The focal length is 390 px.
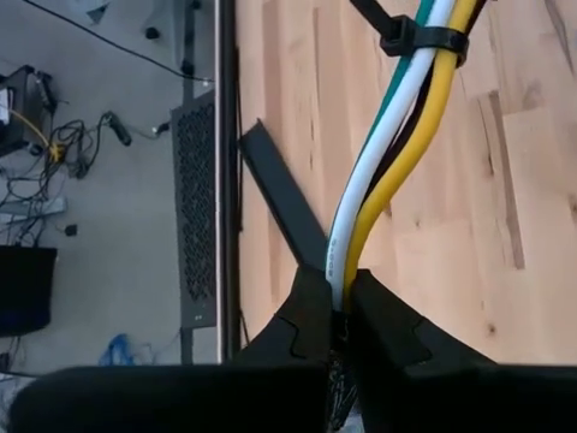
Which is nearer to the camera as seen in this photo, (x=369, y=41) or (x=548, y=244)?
(x=548, y=244)

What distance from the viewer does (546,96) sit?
0.390 meters

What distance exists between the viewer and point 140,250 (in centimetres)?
199.2

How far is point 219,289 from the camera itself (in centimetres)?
56.1

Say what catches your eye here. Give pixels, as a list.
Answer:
- cables (384,181)
- black zip tie (420,36)

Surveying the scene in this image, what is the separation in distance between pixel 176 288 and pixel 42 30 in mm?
2298

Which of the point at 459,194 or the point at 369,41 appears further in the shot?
the point at 369,41

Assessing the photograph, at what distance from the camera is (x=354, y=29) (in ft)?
1.721

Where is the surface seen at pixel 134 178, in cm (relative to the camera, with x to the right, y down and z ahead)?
(-81.6, -20.0, 210.2)

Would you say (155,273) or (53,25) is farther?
(53,25)

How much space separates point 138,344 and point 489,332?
183.6 centimetres

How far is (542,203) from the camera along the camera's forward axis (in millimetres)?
378

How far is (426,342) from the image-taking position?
63mm

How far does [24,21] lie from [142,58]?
152.8 centimetres

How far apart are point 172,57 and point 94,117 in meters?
0.685

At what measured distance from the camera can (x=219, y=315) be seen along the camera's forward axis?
1.813ft

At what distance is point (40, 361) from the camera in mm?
2318

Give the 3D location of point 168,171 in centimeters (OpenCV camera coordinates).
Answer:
(-59.1, -22.3, 196.1)
